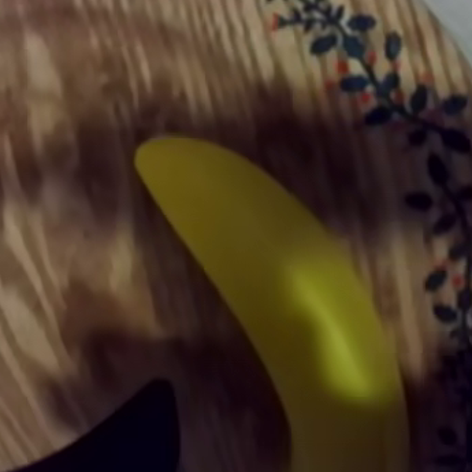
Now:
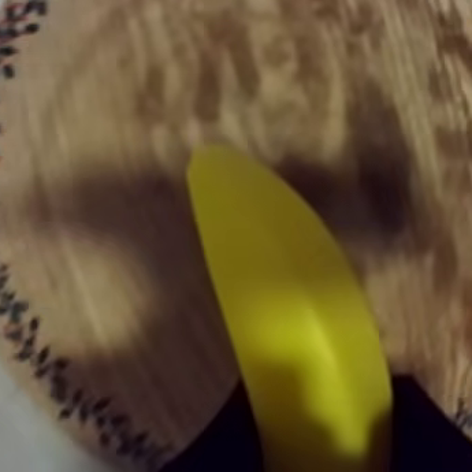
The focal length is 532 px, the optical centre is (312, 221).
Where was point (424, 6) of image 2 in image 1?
[238, 72]
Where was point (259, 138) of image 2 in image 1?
[44, 253]
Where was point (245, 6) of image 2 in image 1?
[27, 83]
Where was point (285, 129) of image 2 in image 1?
[69, 244]
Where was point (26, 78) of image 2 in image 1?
out of view
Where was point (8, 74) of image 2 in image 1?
out of view
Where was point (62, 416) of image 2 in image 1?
out of view
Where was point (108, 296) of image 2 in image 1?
out of view
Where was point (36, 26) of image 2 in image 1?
out of view
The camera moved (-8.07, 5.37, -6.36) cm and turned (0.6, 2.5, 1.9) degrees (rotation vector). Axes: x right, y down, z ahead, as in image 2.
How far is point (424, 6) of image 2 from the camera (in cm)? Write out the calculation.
In image 1: (238, 72)
Lens distortion: too large to triangulate
Depth: about 21.9 cm
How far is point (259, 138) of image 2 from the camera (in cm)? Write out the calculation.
In image 1: (44, 253)
Lens distortion: too large to triangulate
Depth: about 23.3 cm
